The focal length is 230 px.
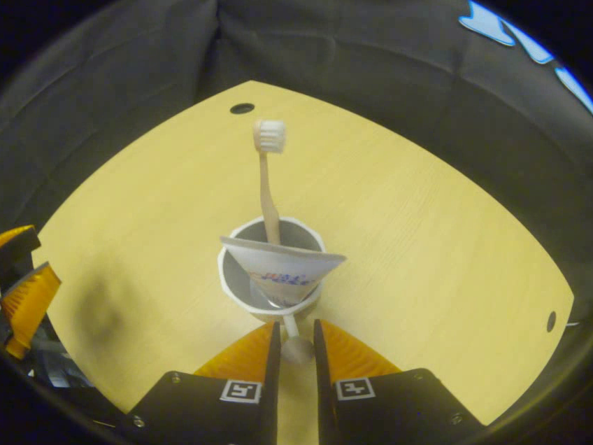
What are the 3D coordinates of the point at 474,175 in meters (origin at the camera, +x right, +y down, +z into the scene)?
(0.422, -0.132, 0.397)

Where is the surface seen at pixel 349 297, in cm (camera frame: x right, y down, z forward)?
(6.2, 9.9, 24.1)

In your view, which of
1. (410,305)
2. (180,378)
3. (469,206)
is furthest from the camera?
(469,206)

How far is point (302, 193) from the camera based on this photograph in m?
0.316

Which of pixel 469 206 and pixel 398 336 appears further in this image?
pixel 469 206

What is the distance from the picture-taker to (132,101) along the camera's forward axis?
64.9 cm

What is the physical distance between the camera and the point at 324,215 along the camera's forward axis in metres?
0.298

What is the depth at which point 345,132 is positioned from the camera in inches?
15.71

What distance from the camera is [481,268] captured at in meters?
0.255

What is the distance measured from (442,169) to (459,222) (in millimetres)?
134

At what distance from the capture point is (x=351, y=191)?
1.054 ft

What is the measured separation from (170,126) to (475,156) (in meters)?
0.697

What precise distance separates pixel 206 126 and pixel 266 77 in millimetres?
392

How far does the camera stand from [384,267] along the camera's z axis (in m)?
0.261

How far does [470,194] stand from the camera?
13.11 inches

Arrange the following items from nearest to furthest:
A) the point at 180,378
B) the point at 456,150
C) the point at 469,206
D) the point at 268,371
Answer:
1. the point at 180,378
2. the point at 268,371
3. the point at 469,206
4. the point at 456,150

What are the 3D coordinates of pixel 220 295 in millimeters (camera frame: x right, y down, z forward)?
(-89, 97, 240)

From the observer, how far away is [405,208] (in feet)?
1.012

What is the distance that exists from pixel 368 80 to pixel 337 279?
19.88 inches

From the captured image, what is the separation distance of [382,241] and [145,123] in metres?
0.900

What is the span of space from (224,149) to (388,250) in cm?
32.4

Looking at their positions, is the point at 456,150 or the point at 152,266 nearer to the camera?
the point at 152,266
